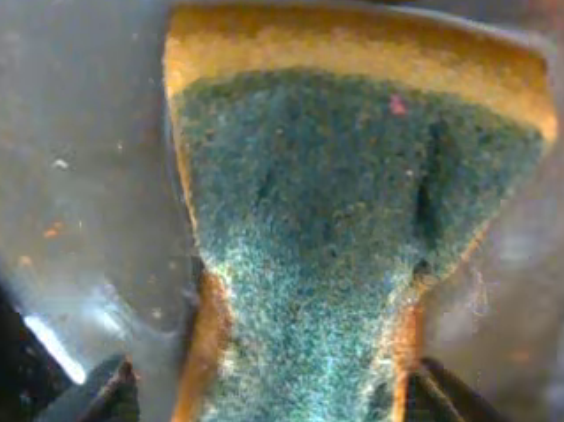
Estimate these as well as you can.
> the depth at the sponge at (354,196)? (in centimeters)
8.2
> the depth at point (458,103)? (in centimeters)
7.4
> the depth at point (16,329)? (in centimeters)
12.7
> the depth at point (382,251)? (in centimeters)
8.6
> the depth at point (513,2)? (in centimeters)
8.3
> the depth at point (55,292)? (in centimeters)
12.2
